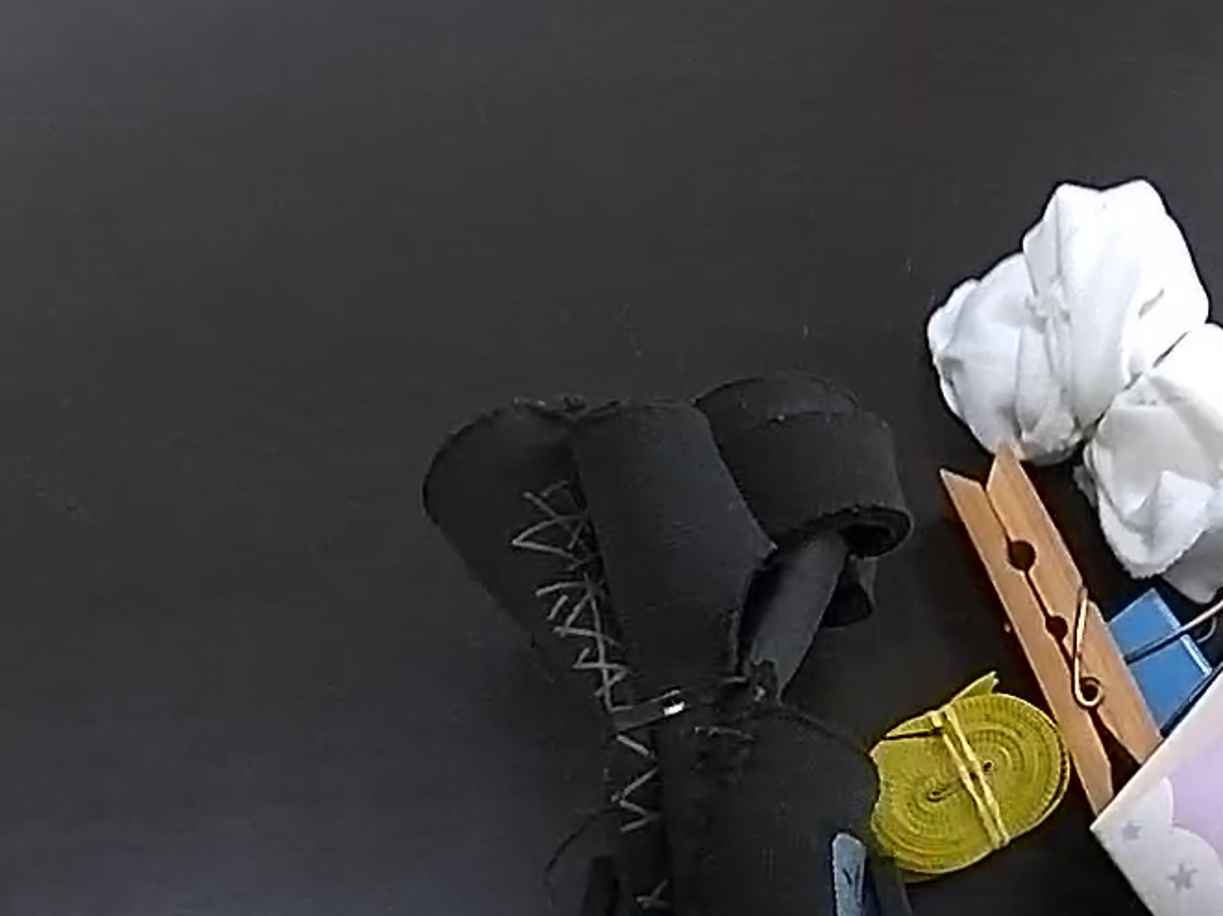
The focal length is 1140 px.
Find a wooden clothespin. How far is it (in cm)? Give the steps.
Pixel: (1055, 615)
Opposite edges: (988, 473), (1116, 750)
Size in the image = √((1116 - 988)² + (750 - 473)²) = 305 px
Actual size ≈ 4.4 cm
Distance from the camera = focal length · actual size / size in the image = 1140 · 4.4 / 305 = 16.4 cm
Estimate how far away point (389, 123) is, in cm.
20.3
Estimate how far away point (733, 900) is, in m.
0.098
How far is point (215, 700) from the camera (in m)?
0.149
